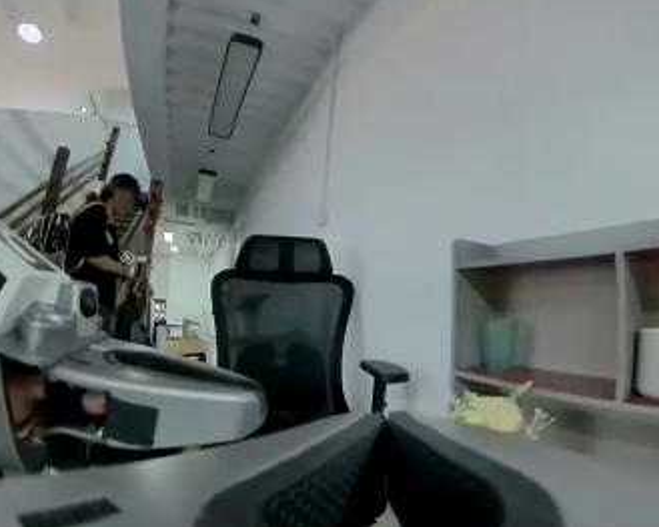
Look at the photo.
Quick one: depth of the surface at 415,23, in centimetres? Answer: Relative to the camera, the surface at 415,23 sits at a depth of 99.4 centimetres.
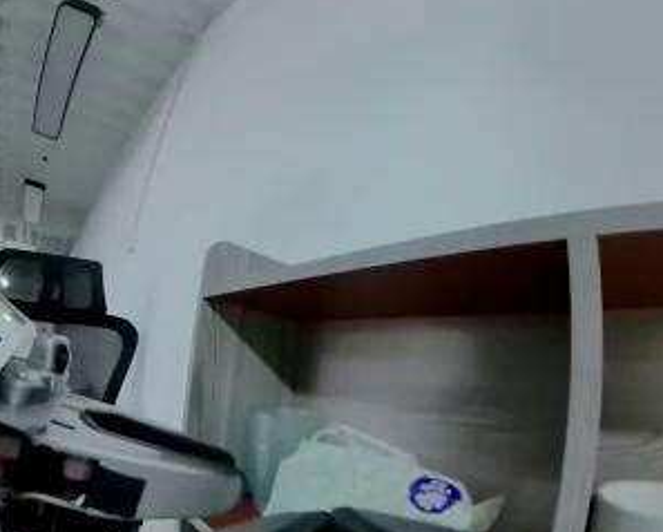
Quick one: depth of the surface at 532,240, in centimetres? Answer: Relative to the camera, the surface at 532,240 sits at a depth of 13.3 centimetres.
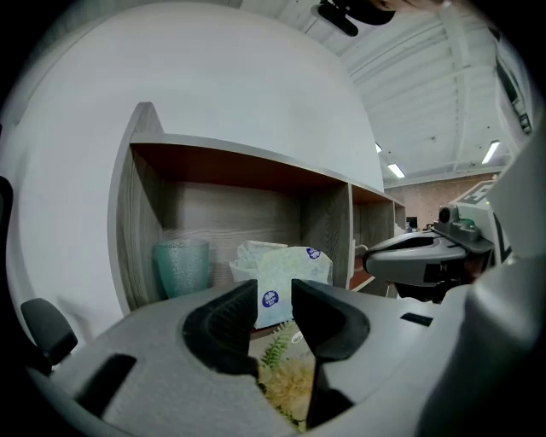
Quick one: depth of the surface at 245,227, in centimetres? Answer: Relative to the camera, the surface at 245,227 sits at a depth of 25.6 centimetres.
